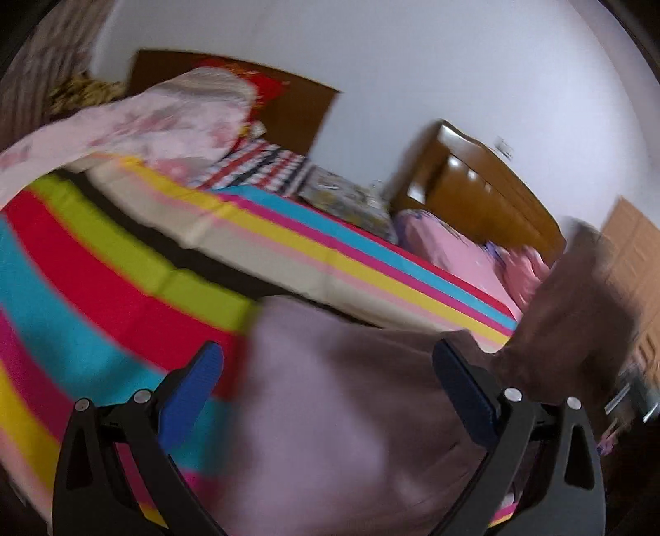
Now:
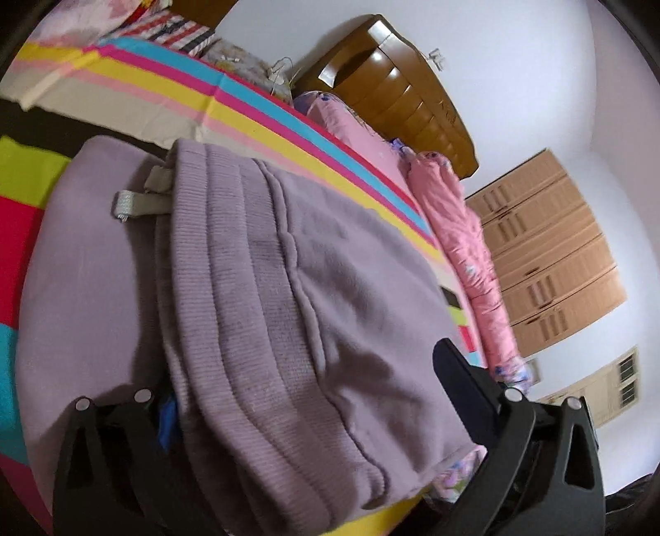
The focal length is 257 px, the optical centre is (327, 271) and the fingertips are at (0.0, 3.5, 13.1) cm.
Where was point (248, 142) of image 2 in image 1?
[372, 290]
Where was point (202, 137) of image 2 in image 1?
[335, 287]
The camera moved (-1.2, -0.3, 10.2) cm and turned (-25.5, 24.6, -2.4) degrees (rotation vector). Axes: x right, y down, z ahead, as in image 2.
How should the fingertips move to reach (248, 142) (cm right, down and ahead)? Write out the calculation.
In image 1: (372, 290)
Lens distortion: too large to triangulate
Depth ≈ 24.6 cm
Right of the camera ≈ -8.7 cm
Down from the camera ≈ -14.2 cm
Offset = (right, down, depth) - fingertips = (-8.7, -14.2, 24.6) - (0.0, 3.5, 13.1) = (-8.7, -17.7, 11.5) cm
Would closing now pinch that exact spot? no
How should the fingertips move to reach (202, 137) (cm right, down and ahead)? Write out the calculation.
In image 1: (335, 287)
Lens distortion: too large to triangulate
Depth ≈ 19.6 cm
Right of the camera ≈ -11.8 cm
Down from the camera ≈ -12.6 cm
Offset = (right, down, depth) - fingertips = (-11.8, -12.6, 19.6) - (0.0, 3.5, 13.1) = (-11.8, -16.1, 6.5) cm
Would closing now pinch that exact spot? no
